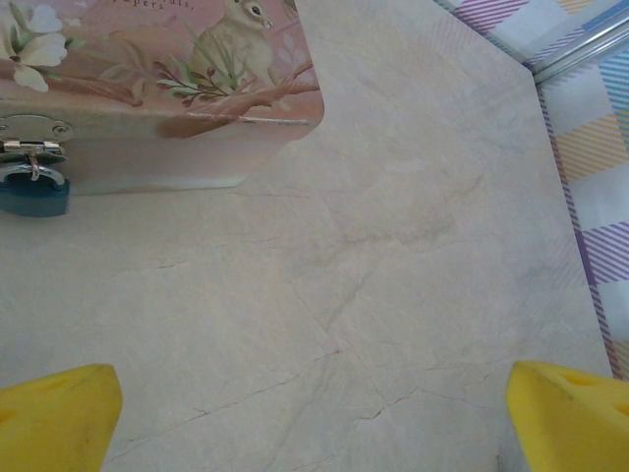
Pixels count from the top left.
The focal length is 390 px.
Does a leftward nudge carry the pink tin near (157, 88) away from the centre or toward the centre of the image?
away from the centre
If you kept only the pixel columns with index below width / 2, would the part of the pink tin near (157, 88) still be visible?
yes
